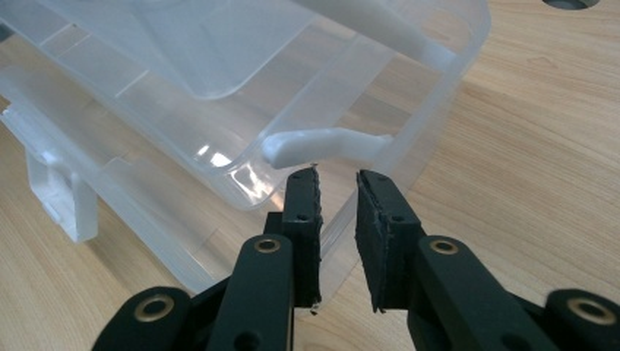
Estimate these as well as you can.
Estimate how far the point at (180, 224) lies from the point at (458, 275) in the physical scene. A rough figure will do.
around 21 cm
Check the photo: how much farther is the point at (568, 218) than the point at (458, 275)? A rough figure will do.
around 13 cm
From this vantage point, how far off is the point at (180, 224)? A rough figure will do.
around 23 cm
the point at (598, 176) or the point at (312, 230) nearer to camera
the point at (312, 230)
What distance separates the point at (598, 176) from the point at (518, 186)? A rough figure will do.
around 5 cm
Need depth of the point at (572, 141) from the camera. A rough figure will do.
around 22 cm
